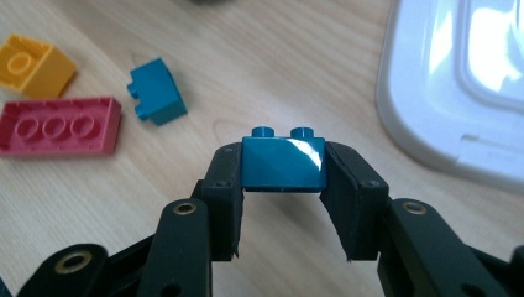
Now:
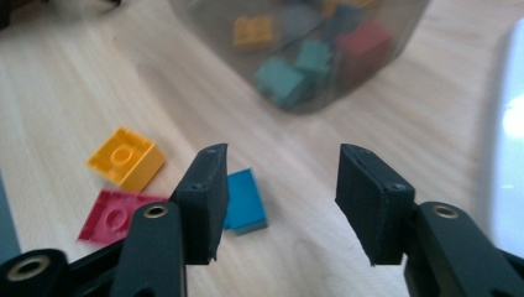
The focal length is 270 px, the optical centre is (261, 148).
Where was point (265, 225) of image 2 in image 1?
[183, 112]
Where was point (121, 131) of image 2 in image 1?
[14, 39]
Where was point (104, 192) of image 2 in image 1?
[9, 104]
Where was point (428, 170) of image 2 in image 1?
[340, 40]
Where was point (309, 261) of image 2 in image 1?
[228, 137]
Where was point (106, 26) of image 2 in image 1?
out of view
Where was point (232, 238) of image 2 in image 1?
[153, 129]
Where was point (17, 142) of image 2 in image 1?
out of view
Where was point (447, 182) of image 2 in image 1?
[358, 48]
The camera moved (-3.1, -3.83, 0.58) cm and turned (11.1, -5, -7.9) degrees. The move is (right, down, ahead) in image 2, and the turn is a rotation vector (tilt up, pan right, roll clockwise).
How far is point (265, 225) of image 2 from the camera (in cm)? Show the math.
In image 1: (183, 112)
Lens distortion: small
With the camera's turn undone = (183, 112) rotated by (-11.1, 5, 7.9) degrees = (211, 156)
Shift in y = 156 - 225 = -69 px
Pixels from centre = 156 - 148 = 8 px
Depth = (focal length * move down - pixels from centre * move ahead) / shift = (270 * (-3.83) - 8 * 0.58) / (-69) = (-1034.1 - 4.64) / (-69) = -1038.74 / (-69) = 15.1 cm
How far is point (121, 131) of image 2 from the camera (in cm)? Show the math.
In image 1: (14, 39)
Lens distortion: small
With the camera's turn undone = (14, 39) rotated by (-11.1, 5, 7.9) degrees = (79, 74)
Shift in y = 74 - 131 = -57 px
Pixels from centre = 74 - 148 = -74 px
Depth = (focal length * move down - pixels from centre * move ahead) / shift = (270 * (-3.83) - (-74) * 0.58) / (-57) = (-1034.1 - (-42.92)) / (-57) = -991.18 / (-57) = 17.4 cm
